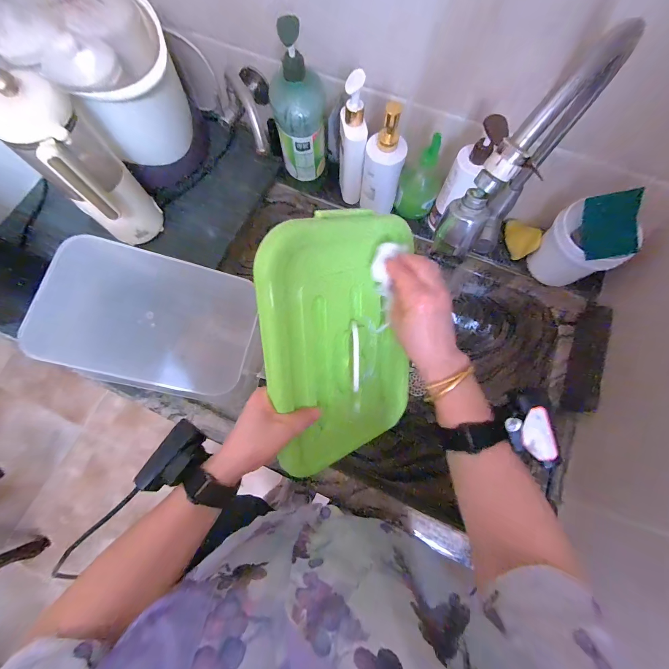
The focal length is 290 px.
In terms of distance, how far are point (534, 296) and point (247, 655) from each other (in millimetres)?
708

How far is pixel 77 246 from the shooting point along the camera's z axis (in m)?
0.395

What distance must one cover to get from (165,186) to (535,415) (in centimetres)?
73.8

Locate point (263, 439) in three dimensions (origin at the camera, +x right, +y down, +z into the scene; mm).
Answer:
(-76, 112, 309)

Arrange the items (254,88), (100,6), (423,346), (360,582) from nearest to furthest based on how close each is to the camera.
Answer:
1. (360,582)
2. (423,346)
3. (100,6)
4. (254,88)

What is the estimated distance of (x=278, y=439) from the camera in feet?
1.051

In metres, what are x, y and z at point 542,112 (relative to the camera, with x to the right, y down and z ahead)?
(0.181, -0.194, 0.253)

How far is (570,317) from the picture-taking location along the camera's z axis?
60.1 cm

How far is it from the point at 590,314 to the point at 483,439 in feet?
1.615

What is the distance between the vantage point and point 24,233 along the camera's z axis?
0.640 metres

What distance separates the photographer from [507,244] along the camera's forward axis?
62.5cm

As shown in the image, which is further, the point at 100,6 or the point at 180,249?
the point at 180,249

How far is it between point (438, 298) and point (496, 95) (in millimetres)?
403

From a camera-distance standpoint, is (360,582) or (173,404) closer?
(360,582)

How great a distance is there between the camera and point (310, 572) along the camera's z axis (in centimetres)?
23.9

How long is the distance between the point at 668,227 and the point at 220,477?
767 millimetres

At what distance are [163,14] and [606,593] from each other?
3.965ft

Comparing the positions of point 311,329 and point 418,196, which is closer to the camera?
point 311,329

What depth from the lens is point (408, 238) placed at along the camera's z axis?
35.8cm

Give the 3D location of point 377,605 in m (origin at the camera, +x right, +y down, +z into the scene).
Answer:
(0.031, 0.197, 0.211)

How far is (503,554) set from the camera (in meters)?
0.251

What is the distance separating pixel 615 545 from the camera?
411 millimetres

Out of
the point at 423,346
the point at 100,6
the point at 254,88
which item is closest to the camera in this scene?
the point at 423,346
